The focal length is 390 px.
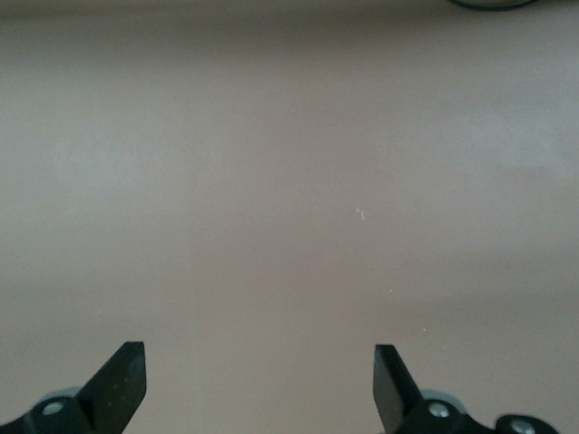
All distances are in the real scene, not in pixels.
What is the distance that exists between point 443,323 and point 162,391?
443 mm

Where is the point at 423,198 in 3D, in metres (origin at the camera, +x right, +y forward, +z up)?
(0.200, 0.581, 0.027)

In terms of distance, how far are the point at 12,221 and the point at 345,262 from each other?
0.517 metres

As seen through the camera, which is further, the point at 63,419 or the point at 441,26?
the point at 441,26

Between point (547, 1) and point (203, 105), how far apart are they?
1.730ft

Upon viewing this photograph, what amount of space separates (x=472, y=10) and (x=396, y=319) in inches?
18.61

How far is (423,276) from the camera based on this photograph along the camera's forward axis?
0.586 meters

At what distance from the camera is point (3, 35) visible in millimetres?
582

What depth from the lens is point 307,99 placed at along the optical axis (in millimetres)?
578

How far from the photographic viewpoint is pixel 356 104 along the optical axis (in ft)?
1.891

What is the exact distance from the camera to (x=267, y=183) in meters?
0.586

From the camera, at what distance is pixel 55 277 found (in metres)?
0.600

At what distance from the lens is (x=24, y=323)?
605mm

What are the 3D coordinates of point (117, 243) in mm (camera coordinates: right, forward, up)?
(-264, 596, -40)

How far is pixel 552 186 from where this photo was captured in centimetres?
57.4

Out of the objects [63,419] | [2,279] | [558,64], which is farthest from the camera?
[2,279]

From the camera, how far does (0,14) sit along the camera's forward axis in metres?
0.580

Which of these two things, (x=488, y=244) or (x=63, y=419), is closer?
(x=63, y=419)

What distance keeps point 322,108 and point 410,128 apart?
134 mm

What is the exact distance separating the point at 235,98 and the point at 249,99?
2.1 centimetres

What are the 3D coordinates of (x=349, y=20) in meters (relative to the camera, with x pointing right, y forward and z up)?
(0.090, 0.569, 0.291)

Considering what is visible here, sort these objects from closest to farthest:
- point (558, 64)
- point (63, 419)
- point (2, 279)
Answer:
point (63, 419)
point (558, 64)
point (2, 279)
